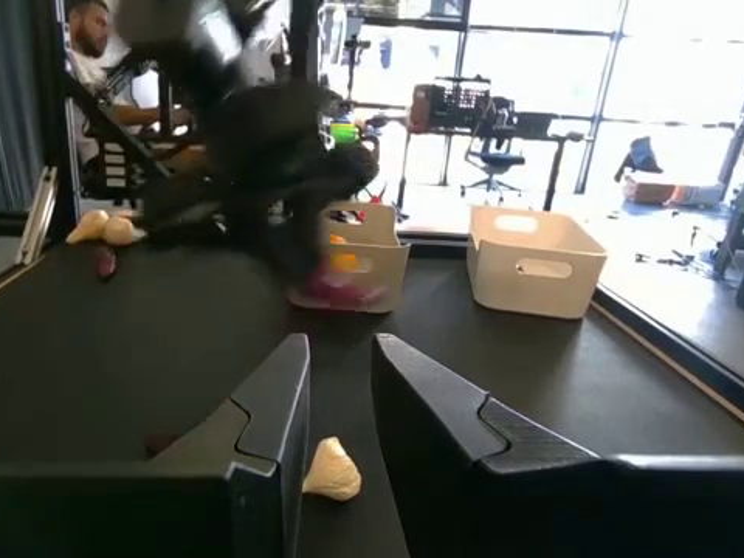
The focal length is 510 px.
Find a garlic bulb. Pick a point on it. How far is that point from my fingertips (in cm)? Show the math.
Where the fingertips would meet: at (351, 366), depth ≈ 10.9 cm
Garlic bulb: at (330, 468), depth ≈ 30.1 cm
Forward = object depth - fingertip depth = 30.1 - 10.9 = 19.2 cm
Right of the fingertips ≈ 0.7 cm
Down from the fingertips ≈ 9.4 cm
Total distance = √(forward² + right² + down²) = √(19.2² + 0.7² + 9.4²) = 21.4 cm
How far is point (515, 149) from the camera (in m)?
3.287
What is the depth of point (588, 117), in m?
3.414
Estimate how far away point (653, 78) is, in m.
3.304
